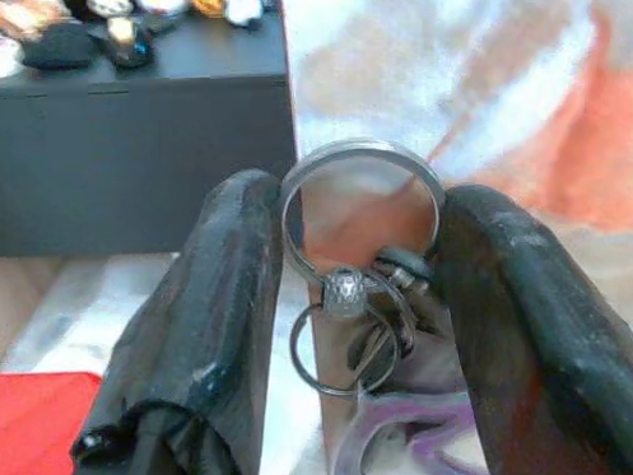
farther from camera: the spot at 71,14 than the spot at 422,467? (Y/N)
Y

How far away does the spot at 492,242 sit from the point where this was shot (cm)?
About 7.5 centimetres

What's the distance from my viewpoint to the spot at 564,29 (cm)?
About 9.0 centimetres

Could you estimate how far the spot at 408,297 is from the camera (cm)?
About 10.7 centimetres

